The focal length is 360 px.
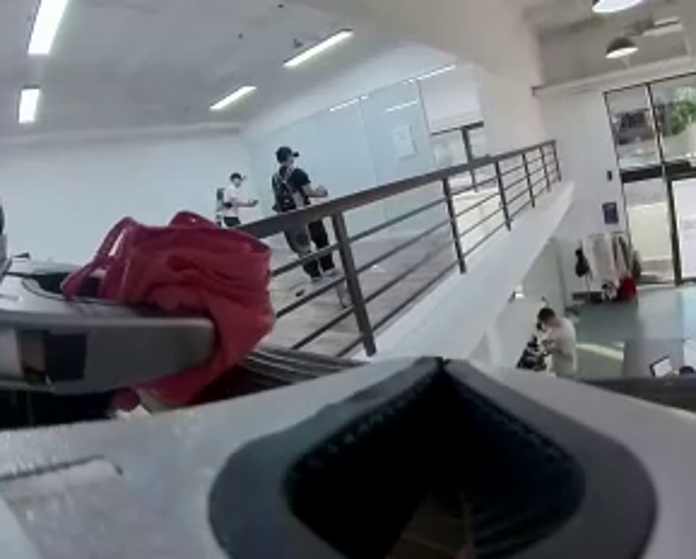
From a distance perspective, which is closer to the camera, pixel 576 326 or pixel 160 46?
pixel 160 46

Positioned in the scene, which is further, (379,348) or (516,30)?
(516,30)

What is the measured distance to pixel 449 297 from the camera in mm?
2529

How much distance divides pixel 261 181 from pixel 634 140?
7.31 metres

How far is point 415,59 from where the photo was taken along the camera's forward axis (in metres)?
4.39

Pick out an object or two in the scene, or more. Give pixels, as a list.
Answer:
- cloth [172, 278]

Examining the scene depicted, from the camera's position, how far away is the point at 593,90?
512.0cm

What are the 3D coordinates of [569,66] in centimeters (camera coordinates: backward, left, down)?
(-511.4, -405.5, -389.3)

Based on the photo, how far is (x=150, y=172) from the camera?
237.67 inches

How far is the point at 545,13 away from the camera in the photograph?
172.50 inches

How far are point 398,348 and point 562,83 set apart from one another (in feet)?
20.47

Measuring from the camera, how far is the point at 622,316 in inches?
216.97

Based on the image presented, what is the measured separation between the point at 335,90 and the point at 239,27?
5.762ft

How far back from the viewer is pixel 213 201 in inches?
271.57

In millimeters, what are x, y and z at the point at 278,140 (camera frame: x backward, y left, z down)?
(-6322, 1335, -2418)

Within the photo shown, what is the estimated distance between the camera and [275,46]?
504.4 centimetres

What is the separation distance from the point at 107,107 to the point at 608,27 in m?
8.81

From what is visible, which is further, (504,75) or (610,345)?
(610,345)
